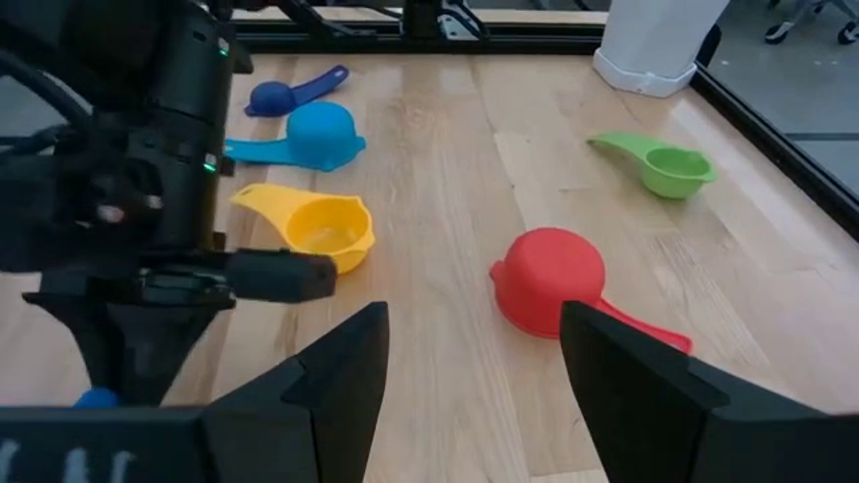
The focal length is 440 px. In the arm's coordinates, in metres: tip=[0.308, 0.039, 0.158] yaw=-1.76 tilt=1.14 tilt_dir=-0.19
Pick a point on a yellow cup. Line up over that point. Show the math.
Yellow cup: at (312, 223)
Spot straight below the gripper: below the image
Gap right in the image ≈ -0.108 m
Gap up in the image ≈ 0.190 m
Image right, in the arm's axes = (cos(yaw), sin(yaw)) = (cos(-1.76), sin(-1.76)) = (-0.188, -0.982)
Image up, in the arm's axes = (-sin(yaw), cos(yaw)) = (0.982, -0.188)
Move = gap right · image right + gap up · image up = -0.108 · (-0.188, -0.982) + 0.190 · (0.982, -0.188) = (0.207, 0.070) m
New position = tip + move = (0.308, 0.039) + (0.207, 0.070) = (0.515, 0.109) m
Length of the move = √(0.207² + 0.070²) = 0.219 m
Lined up before the move (within 0.02 m)? 0.219 ≥ 0.02, so no
